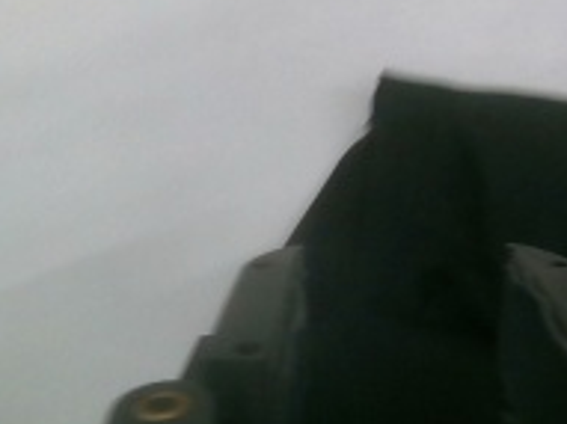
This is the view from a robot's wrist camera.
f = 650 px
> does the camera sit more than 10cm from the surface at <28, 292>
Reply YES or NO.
YES.
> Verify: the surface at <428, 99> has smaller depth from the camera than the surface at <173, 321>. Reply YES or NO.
NO.
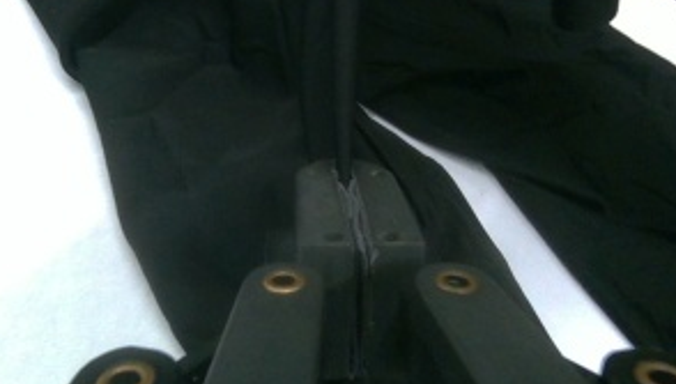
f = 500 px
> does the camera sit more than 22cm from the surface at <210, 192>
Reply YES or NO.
NO.
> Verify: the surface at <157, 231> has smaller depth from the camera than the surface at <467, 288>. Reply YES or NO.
NO.
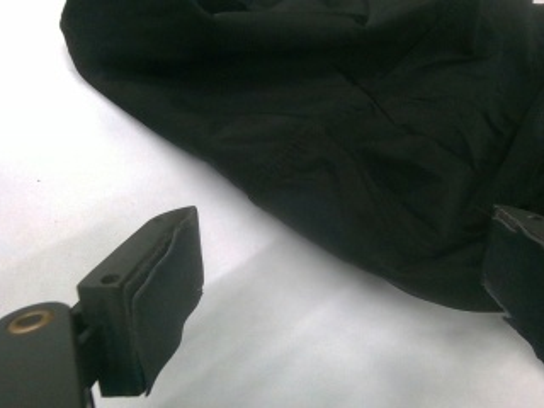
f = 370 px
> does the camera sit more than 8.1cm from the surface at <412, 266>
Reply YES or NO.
YES.
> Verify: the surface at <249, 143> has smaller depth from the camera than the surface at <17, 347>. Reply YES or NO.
NO.
